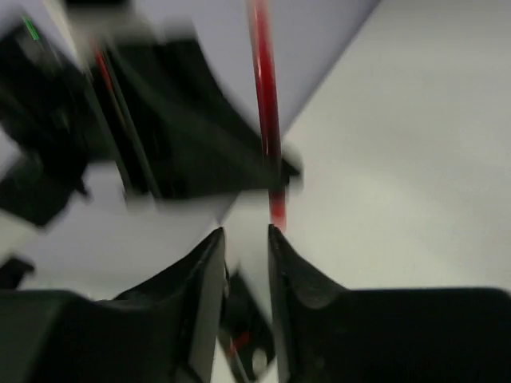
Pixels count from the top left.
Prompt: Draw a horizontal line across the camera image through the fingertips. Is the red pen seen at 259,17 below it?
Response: No.

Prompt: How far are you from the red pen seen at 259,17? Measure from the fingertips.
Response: 0.098 m in a straight line.

